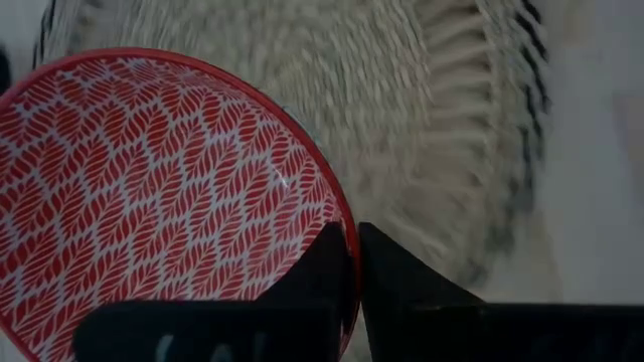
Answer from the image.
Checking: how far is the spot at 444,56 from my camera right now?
The spot at 444,56 sits about 19.6 centimeters away.
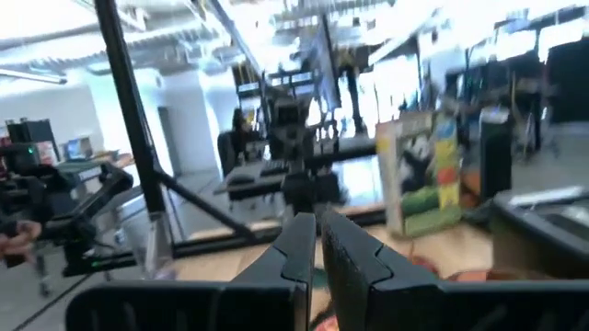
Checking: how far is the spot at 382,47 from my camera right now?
The spot at 382,47 sits about 430.6 centimeters away.
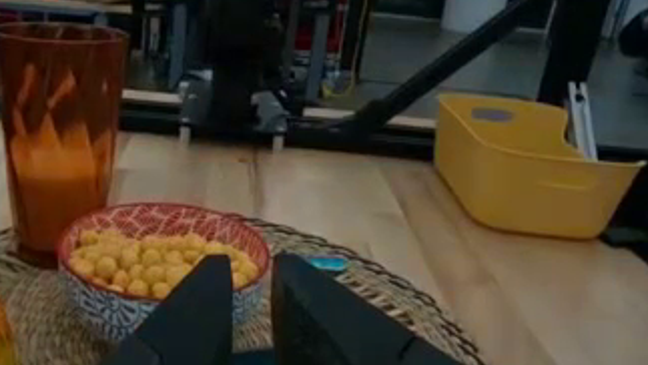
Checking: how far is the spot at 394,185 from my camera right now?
The spot at 394,185 sits about 70.9 centimeters away.
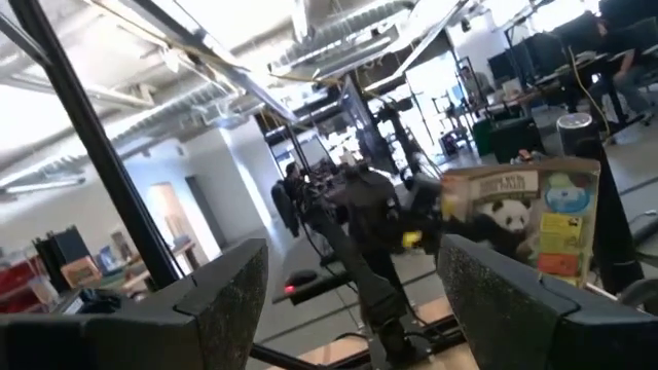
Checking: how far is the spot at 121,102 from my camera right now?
The spot at 121,102 sits about 367.3 centimeters away.
